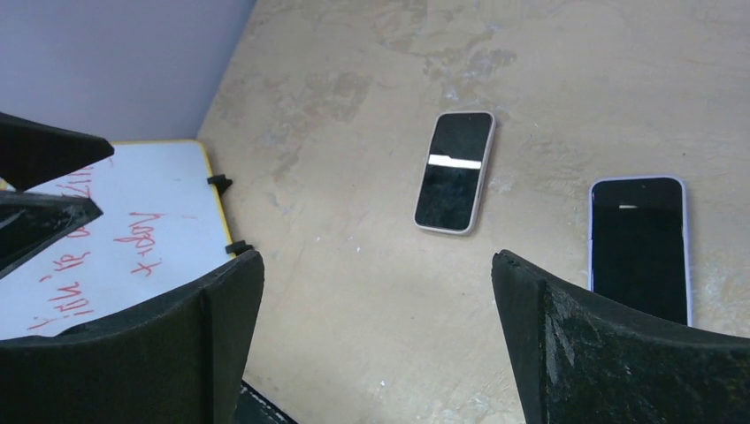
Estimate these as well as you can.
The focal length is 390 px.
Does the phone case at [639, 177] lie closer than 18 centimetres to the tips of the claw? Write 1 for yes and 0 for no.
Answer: 0
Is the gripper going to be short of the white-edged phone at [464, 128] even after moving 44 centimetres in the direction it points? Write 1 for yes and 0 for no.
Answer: 0
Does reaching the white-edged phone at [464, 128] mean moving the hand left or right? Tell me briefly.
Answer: Right, no doubt.
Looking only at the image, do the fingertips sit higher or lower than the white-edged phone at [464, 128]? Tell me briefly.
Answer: In the image, the fingertips appear lower than the white-edged phone at [464, 128].
